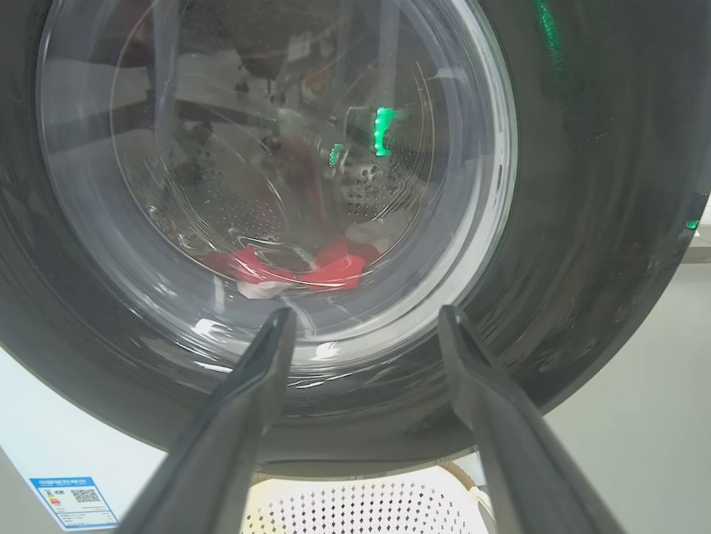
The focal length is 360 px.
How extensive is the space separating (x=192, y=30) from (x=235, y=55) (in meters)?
0.03

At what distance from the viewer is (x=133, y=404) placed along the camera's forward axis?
0.995 feet

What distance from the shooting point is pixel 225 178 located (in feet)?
1.10

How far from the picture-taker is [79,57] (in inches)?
9.75

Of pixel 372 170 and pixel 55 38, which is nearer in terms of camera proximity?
pixel 55 38

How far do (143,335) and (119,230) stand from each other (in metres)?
0.09

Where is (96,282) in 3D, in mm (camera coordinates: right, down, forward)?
(-215, 13, 302)

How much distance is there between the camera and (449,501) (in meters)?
0.41

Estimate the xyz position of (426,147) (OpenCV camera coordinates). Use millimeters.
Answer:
(61, -100, 309)

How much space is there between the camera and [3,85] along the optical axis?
226 millimetres

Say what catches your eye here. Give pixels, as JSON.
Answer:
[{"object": "door glass", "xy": [426, 188]}]

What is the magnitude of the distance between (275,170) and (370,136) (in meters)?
0.09

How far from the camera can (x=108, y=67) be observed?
26.1cm

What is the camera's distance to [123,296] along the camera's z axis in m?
0.32

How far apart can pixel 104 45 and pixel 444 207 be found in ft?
0.91

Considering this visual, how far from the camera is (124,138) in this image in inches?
11.50

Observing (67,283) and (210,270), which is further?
(210,270)
